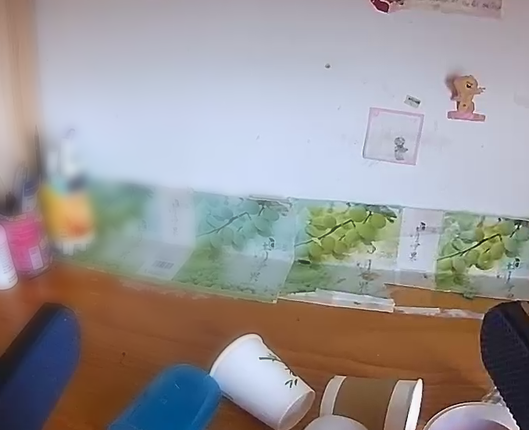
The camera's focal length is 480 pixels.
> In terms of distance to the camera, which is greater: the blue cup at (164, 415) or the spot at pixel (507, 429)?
blue cup at (164, 415)
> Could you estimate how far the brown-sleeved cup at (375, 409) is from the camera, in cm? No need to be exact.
39
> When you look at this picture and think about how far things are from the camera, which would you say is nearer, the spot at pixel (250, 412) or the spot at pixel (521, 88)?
spot at pixel (250, 412)
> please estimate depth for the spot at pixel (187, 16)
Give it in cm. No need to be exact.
60
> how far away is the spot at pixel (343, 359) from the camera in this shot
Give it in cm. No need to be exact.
53
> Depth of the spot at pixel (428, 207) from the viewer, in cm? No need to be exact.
63
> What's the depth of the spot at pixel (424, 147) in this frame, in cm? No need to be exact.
60
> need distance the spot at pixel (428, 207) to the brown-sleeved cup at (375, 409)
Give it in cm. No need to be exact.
33
